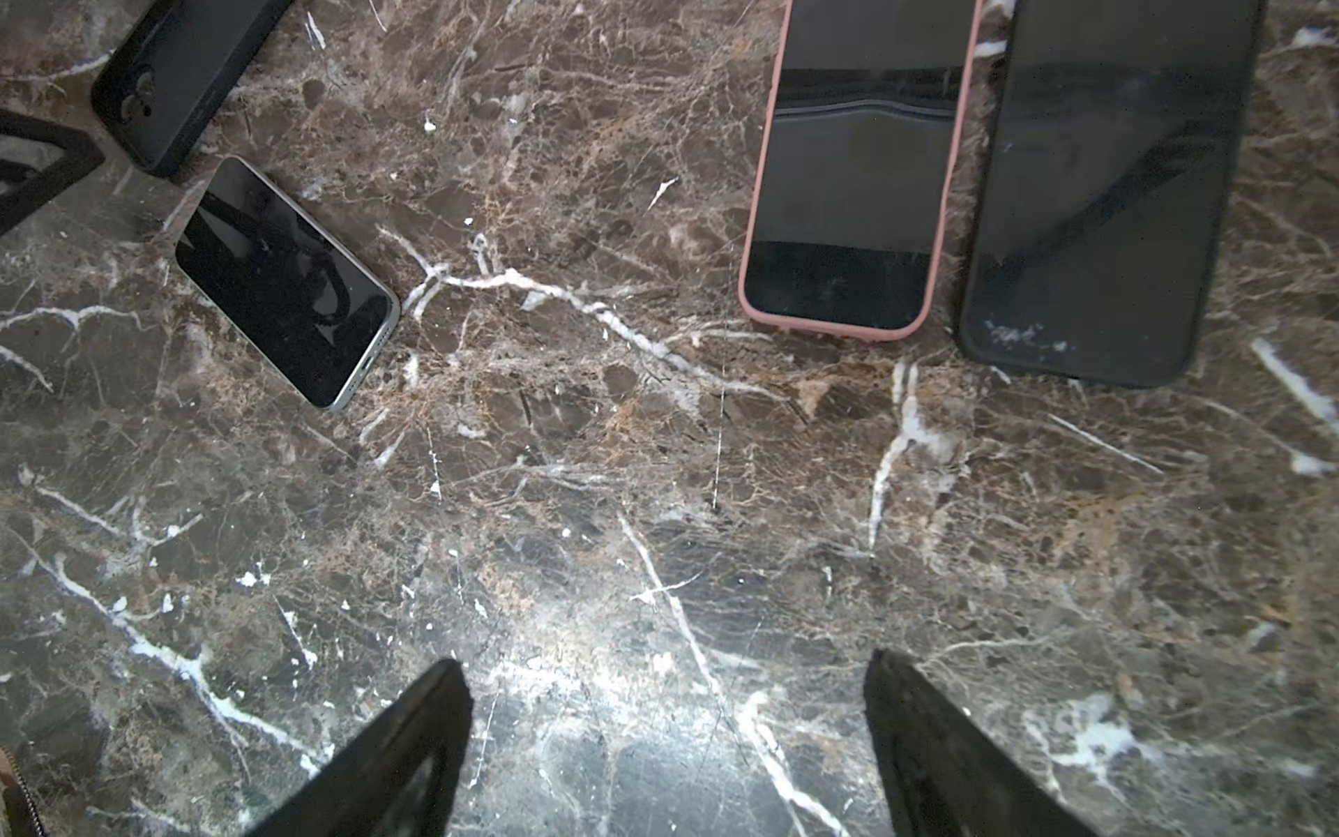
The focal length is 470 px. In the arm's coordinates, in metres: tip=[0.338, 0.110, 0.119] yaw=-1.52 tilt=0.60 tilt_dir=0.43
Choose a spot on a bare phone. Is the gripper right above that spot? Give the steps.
Bare phone: pixel (286, 283)
Spot straight below the gripper: (726, 565)
Error right in the image ≈ -0.235 m
Error up in the image ≈ 0.132 m
Image right, in the arm's axes = (cos(yaw), sin(yaw)) = (cos(-1.52), sin(-1.52)) = (0.051, -0.999)
Image up, in the arm's axes = (-sin(yaw), cos(yaw)) = (0.999, 0.051)
Move = error right × image right + error up × image up = -0.235 × (0.051, -0.999) + 0.132 × (0.999, 0.051) = (0.120, 0.241) m
Goal = tip + move = (0.338, 0.110) + (0.120, 0.241) = (0.458, 0.351) m
Length of the move = √(0.120² + 0.241²) = 0.269 m
Lined up (within 0.02 m)? 0.269 ≥ 0.02, so no
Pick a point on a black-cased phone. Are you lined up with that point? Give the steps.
Black-cased phone: pixel (1100, 189)
Spot straight below the gripper: (726, 565)
Error right in the image ≈ 0.137 m
Error up in the image ≈ 0.130 m
Image right, in the arm's axes = (cos(yaw), sin(yaw)) = (cos(-1.52), sin(-1.52)) = (0.051, -0.999)
Image up, in the arm's axes = (-sin(yaw), cos(yaw)) = (0.999, 0.051)
Move = error right × image right + error up × image up = 0.137 × (0.051, -0.999) + 0.130 × (0.999, 0.051) = (0.137, -0.130) m
Goal = tip + move = (0.338, 0.110) + (0.137, -0.130) = (0.475, -0.020) m
Length of the move = √(0.137² + (-0.130)²) = 0.189 m
Lined up (within 0.02 m)? 0.189 ≥ 0.02, so no
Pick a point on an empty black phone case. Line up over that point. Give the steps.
Empty black phone case: pixel (173, 72)
Spot straight below the gripper: (726, 565)
Error right in the image ≈ -0.340 m
Error up in the image ≈ 0.270 m
Image right, in the arm's axes = (cos(yaw), sin(yaw)) = (cos(-1.52), sin(-1.52)) = (0.051, -0.999)
Image up, in the arm's axes = (-sin(yaw), cos(yaw)) = (0.999, 0.051)
Move = error right × image right + error up × image up = -0.340 × (0.051, -0.999) + 0.270 × (0.999, 0.051) = (0.252, 0.353) m
Goal = tip + move = (0.338, 0.110) + (0.252, 0.353) = (0.590, 0.463) m
Length of the move = √(0.252² + 0.353²) = 0.434 m
Already lined up (within 0.02 m)? 0.434 ≥ 0.02, so no
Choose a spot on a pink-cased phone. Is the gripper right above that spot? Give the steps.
Pink-cased phone: pixel (855, 182)
Spot straight below the gripper: (726, 565)
Error right in the image ≈ 0.055 m
Error up in the image ≈ 0.143 m
Image right, in the arm's axes = (cos(yaw), sin(yaw)) = (cos(-1.52), sin(-1.52)) = (0.051, -0.999)
Image up, in the arm's axes = (-sin(yaw), cos(yaw)) = (0.999, 0.051)
Move = error right × image right + error up × image up = 0.055 × (0.051, -0.999) + 0.143 × (0.999, 0.051) = (0.146, -0.048) m
Goal = tip + move = (0.338, 0.110) + (0.146, -0.048) = (0.484, 0.062) m
Length of the move = √(0.146² + (-0.048)²) = 0.154 m
Lined up (within 0.02 m)? 0.154 ≥ 0.02, so no
